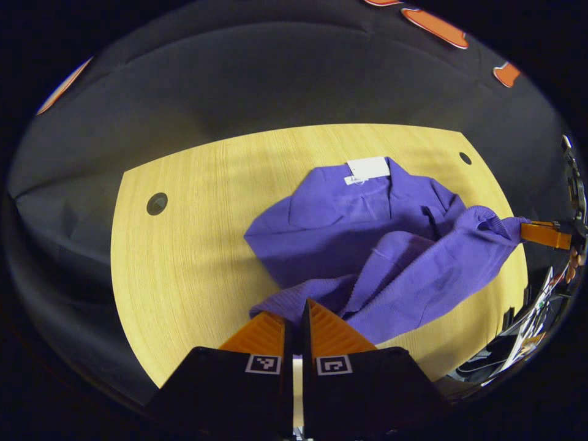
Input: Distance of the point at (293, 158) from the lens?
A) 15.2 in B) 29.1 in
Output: A
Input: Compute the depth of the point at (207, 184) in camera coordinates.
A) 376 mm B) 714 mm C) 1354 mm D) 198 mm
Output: A
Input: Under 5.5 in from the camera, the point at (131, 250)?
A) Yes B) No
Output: B
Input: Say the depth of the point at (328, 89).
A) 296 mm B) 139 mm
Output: A
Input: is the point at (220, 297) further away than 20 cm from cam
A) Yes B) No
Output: A
